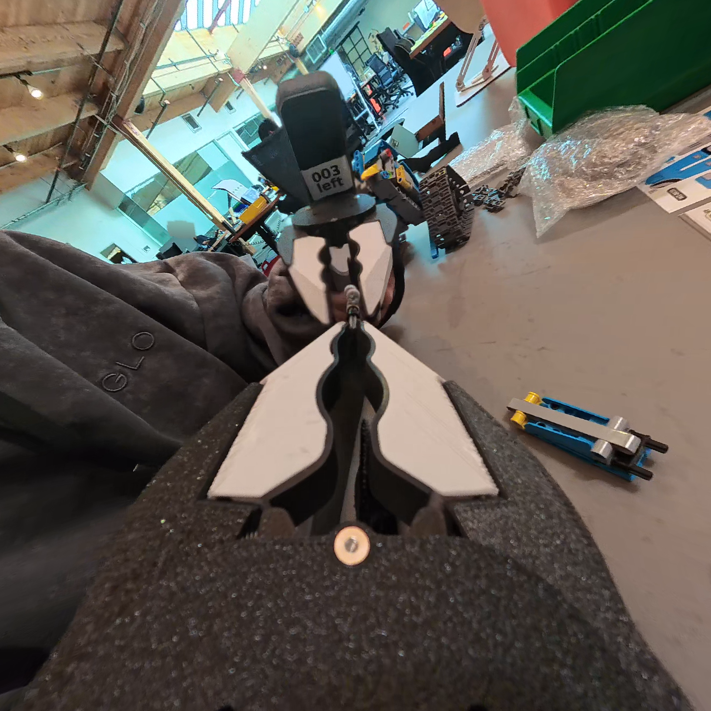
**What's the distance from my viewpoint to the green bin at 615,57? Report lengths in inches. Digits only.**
11.3

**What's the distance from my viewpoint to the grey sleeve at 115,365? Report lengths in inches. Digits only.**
11.7

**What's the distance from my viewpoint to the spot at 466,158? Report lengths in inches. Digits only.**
19.7

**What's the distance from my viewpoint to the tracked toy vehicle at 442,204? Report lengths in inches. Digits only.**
14.7

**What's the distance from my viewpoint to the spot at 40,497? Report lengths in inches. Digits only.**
9.2

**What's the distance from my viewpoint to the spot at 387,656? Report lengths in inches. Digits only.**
1.6

